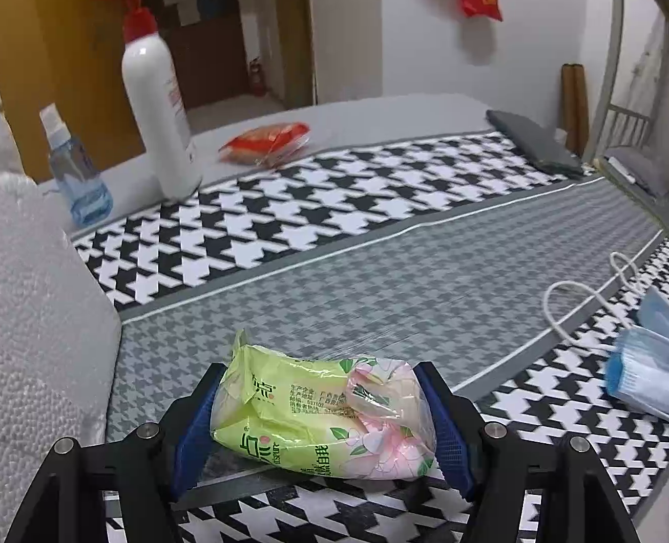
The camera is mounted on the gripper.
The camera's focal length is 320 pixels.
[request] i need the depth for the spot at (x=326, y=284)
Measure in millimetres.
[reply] 177 mm
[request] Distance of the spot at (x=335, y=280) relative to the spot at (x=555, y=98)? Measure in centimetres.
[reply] 221.3 cm
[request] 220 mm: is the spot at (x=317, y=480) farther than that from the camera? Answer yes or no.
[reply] no
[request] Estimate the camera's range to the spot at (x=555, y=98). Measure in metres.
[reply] 1.428 m
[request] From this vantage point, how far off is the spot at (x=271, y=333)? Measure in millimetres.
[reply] 155 mm
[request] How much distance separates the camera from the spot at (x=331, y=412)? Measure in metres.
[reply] 0.088 m
